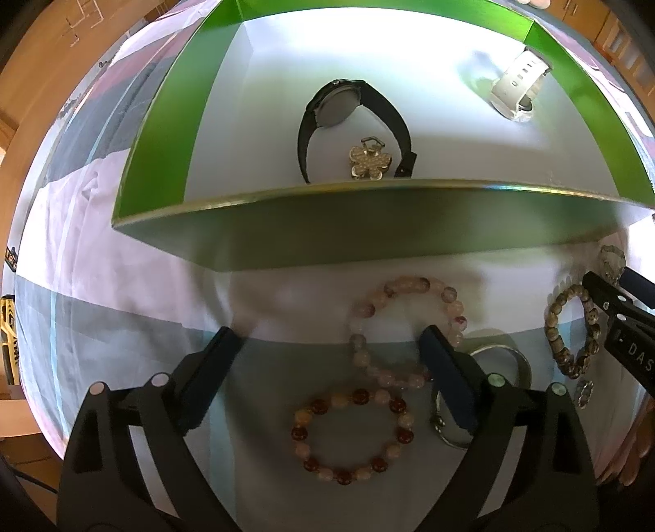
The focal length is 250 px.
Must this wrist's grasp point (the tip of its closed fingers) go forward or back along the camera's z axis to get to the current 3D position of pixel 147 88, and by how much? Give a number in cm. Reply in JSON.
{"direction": "forward", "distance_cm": 3.9}

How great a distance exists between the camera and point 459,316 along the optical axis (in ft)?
0.35

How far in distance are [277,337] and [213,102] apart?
0.13m

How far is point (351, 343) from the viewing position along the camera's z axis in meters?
0.11

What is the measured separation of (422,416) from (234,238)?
113mm

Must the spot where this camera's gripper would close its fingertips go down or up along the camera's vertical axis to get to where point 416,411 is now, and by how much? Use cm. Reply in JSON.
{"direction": "down", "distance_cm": 3.7}

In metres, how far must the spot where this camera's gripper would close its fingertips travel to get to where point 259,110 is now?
0.14

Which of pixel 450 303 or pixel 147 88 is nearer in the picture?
pixel 450 303

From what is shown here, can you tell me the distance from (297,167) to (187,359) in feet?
0.35

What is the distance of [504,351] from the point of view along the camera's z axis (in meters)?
0.10

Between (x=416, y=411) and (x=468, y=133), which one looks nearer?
(x=416, y=411)

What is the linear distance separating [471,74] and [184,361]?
27.0 cm

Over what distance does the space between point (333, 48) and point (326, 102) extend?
106 millimetres

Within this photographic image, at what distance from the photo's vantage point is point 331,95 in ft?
0.36

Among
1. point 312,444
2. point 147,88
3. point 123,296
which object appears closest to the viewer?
point 312,444

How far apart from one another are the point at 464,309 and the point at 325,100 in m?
0.12

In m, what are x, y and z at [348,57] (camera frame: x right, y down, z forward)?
(0.017, -0.160, 0.151)

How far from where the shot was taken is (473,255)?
113mm

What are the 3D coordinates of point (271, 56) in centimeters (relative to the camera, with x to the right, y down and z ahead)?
(-4.7, -17.2, 15.7)

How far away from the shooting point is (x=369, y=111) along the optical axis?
136 mm

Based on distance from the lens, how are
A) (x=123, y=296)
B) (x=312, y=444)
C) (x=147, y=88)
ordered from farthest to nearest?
(x=147, y=88) → (x=123, y=296) → (x=312, y=444)

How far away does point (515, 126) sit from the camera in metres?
0.13

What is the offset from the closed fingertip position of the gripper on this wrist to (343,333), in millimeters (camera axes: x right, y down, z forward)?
(7, -2, -21)

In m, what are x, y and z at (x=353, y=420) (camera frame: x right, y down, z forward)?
(0.012, 0.074, 0.100)

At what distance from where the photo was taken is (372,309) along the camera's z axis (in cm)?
11.1

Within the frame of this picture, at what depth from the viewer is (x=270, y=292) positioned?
4.54 inches

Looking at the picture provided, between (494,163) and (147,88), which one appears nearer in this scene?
(494,163)
